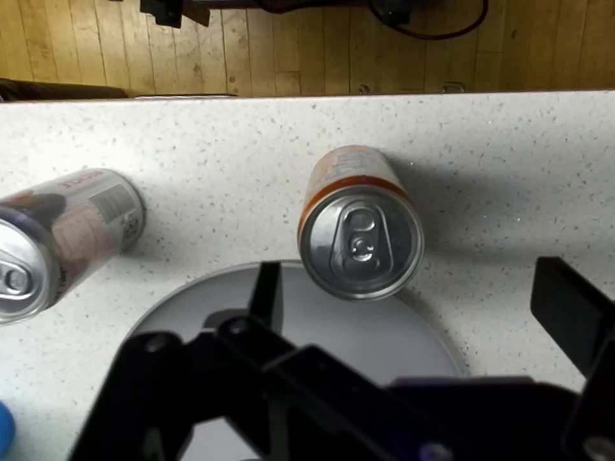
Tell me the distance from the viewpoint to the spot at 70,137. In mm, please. Roughly 304 mm.
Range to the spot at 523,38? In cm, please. Roughly 105 cm.
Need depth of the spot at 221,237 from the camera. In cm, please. Roughly 32 cm.
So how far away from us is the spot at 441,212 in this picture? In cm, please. Roughly 30 cm.
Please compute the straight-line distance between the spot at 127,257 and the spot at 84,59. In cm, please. Roughly 100 cm.
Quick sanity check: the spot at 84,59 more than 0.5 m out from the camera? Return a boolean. True
